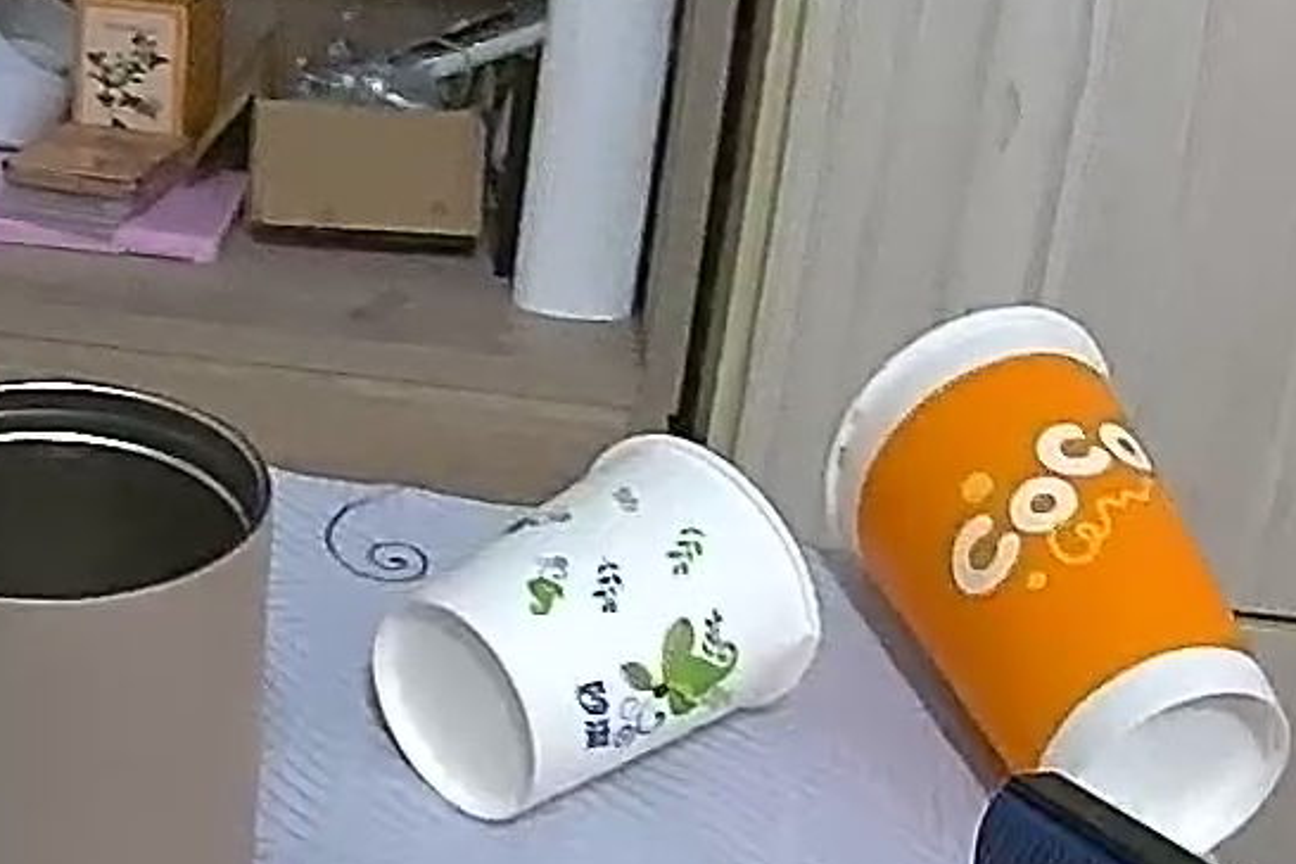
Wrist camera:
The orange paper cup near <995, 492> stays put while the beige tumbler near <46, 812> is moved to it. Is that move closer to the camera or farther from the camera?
farther

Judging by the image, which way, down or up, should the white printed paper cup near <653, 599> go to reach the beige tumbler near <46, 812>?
down

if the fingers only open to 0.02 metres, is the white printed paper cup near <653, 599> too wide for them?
yes

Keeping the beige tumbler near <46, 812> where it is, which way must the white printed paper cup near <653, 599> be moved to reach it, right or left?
left

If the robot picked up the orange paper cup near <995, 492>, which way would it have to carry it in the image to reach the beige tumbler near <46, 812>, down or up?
down

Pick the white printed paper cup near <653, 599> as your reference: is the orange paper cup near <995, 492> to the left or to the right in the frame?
right

